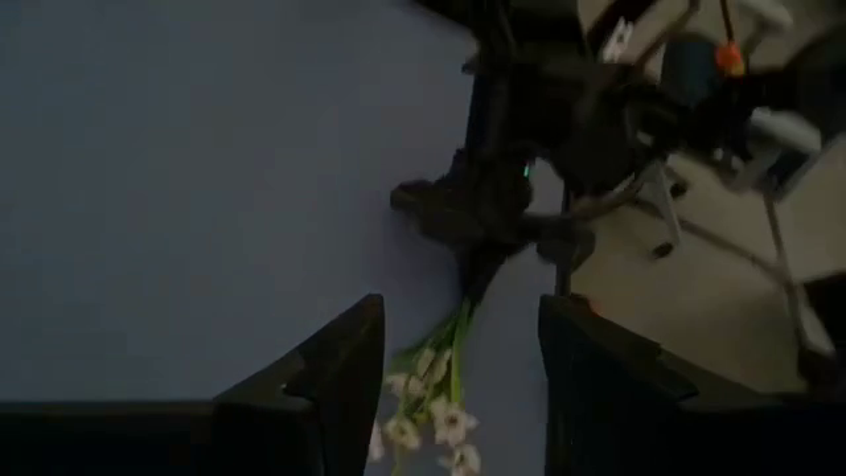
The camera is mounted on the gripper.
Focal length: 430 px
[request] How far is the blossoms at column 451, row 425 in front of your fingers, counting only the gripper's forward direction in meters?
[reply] 0.184 meters.
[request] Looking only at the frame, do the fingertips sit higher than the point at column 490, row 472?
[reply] Yes.
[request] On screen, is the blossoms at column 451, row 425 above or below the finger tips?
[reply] Below.
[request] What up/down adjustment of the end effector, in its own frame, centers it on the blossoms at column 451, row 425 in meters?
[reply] Down 0.208 meters.
